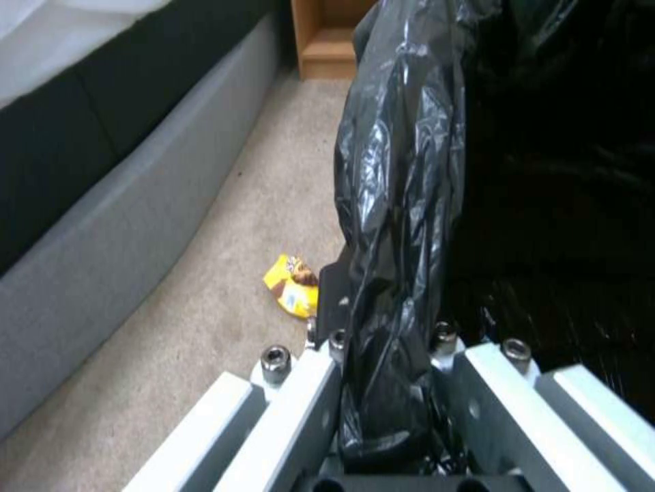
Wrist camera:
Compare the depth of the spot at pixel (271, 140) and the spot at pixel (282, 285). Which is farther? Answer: spot at pixel (271, 140)
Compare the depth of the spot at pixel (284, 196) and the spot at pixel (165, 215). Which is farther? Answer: spot at pixel (284, 196)
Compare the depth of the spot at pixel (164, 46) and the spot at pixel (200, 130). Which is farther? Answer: spot at pixel (200, 130)
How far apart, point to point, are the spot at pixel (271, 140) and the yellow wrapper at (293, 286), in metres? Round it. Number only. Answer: 0.46
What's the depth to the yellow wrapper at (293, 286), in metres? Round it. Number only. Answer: 0.58
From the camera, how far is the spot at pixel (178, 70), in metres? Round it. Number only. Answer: 0.65
